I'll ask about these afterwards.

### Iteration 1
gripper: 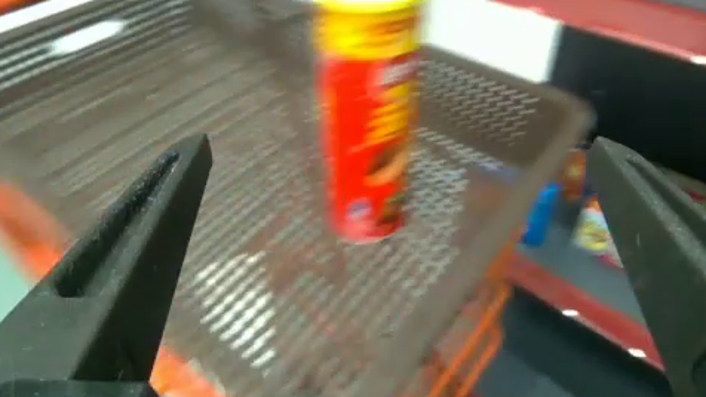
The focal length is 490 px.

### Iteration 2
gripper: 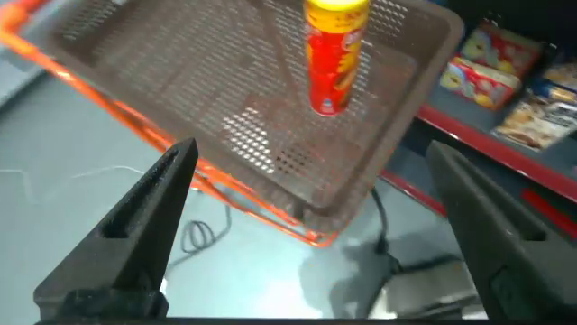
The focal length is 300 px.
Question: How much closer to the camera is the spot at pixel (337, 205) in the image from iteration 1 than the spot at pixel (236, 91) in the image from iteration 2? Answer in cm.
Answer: 8.4

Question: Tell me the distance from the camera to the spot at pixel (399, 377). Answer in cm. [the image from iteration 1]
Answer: 25.8

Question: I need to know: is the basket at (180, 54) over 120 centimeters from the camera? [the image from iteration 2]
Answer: no

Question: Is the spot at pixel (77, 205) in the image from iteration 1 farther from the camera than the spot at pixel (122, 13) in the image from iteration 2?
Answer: no

